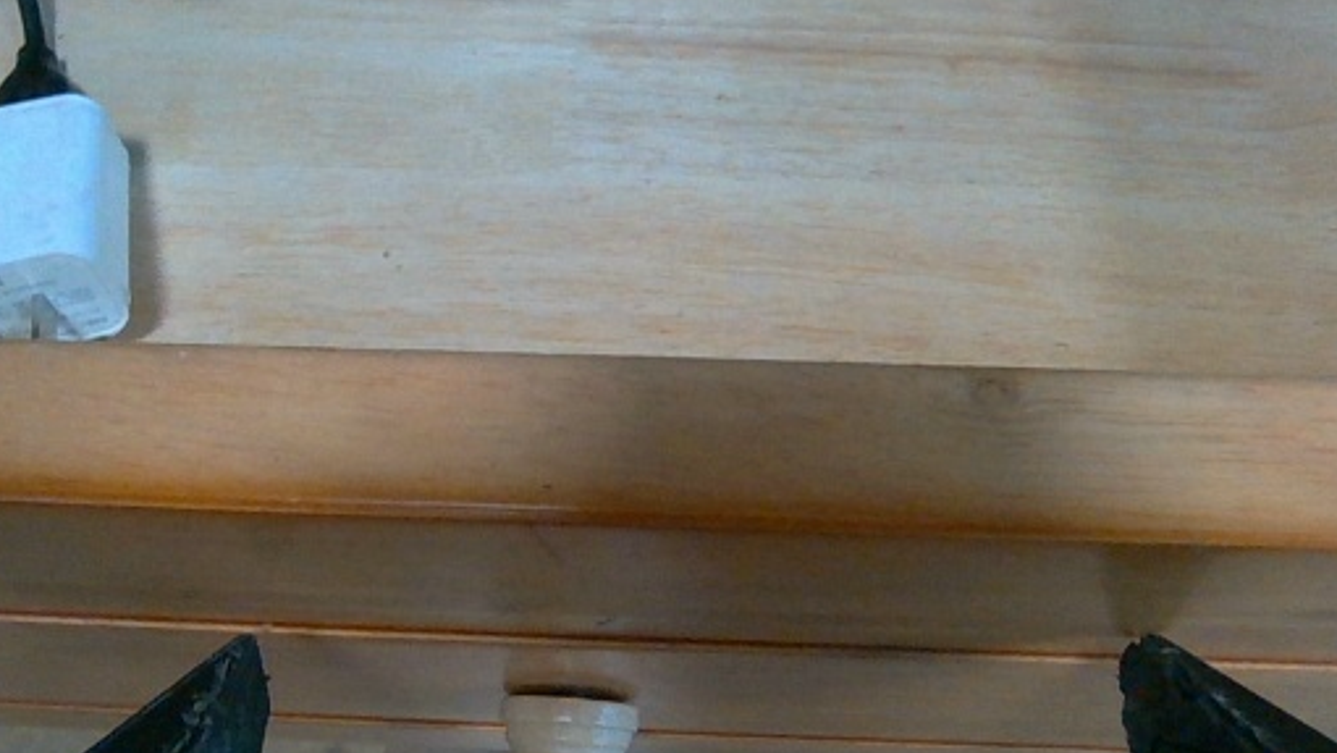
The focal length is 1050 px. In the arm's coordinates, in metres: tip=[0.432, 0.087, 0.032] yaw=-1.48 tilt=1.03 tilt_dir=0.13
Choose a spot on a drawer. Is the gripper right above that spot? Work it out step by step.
Drawer: at (593, 442)
Where the gripper would land: (676, 658)
Offset right in the image ≈ -0.007 m
Offset up in the image ≈ 0.009 m
Image right, in the arm's axes = (cos(yaw), sin(yaw)) = (cos(-1.48), sin(-1.48)) = (0.091, -0.996)
Image up, in the arm's axes = (-sin(yaw), cos(yaw)) = (0.996, 0.091)
Move = offset right × image right + offset up × image up = -0.007 × (0.091, -0.996) + 0.009 × (0.996, 0.091) = (0.008, 0.008) m
New position = tip + move = (0.432, 0.087) + (0.008, 0.008) = (0.440, 0.095) m
Length of the move = √(0.008² + 0.008²) = 0.011 m
Lined up (within 0.02 m)? 0.011 < 0.02, so yes
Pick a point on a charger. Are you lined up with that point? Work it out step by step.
Charger: at (11, 219)
Where the gripper would land: (676, 658)
Offset right in the image ≈ -0.113 m
Offset up in the image ≈ 0.090 m
Image right, in the arm's axes = (cos(yaw), sin(yaw)) = (cos(-1.48), sin(-1.48)) = (0.091, -0.996)
Image up, in the arm's axes = (-sin(yaw), cos(yaw)) = (0.996, 0.091)
Move = offset right × image right + offset up × image up = -0.113 × (0.091, -0.996) + 0.090 × (0.996, 0.091) = (0.079, 0.121) m
New position = tip + move = (0.432, 0.087) + (0.079, 0.121) = (0.511, 0.208) m
Length of the move = √(0.079² + 0.121²) = 0.145 m
Lined up (within 0.02 m)? 0.145 ≥ 0.02, so no
